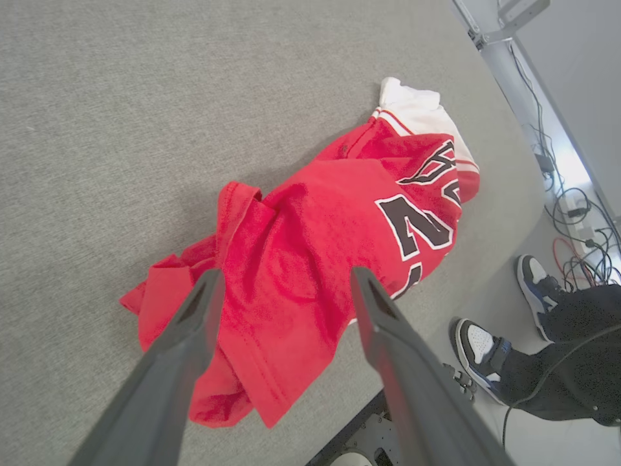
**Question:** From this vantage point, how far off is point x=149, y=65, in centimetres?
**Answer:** Roughly 24.0 centimetres from the viewpoint.

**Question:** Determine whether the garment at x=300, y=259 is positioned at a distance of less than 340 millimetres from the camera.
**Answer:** yes

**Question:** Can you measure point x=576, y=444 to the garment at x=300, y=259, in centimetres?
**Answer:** Roughly 126.1 centimetres.

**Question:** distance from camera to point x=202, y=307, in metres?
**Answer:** Looks like 0.082 metres.

